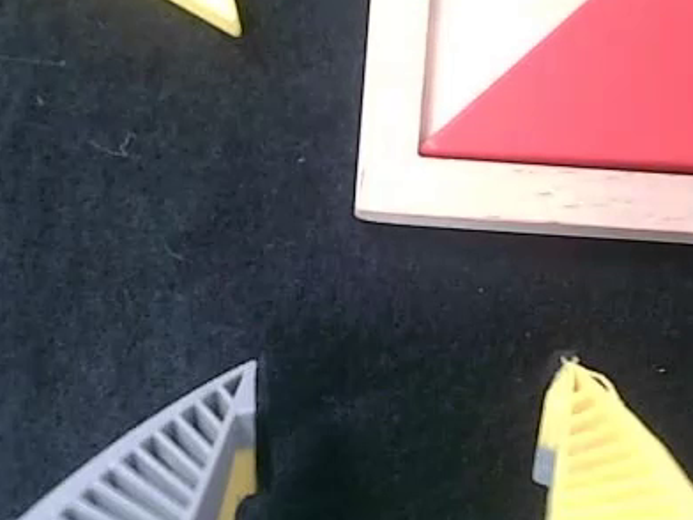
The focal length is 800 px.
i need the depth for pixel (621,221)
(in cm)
around 13.6 cm

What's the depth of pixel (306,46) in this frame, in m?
around 0.142 m

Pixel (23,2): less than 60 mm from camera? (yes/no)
no

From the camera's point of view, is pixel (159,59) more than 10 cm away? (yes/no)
yes

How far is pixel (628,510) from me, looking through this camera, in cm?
around 9.6 cm

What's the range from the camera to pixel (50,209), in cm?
around 13.6 cm

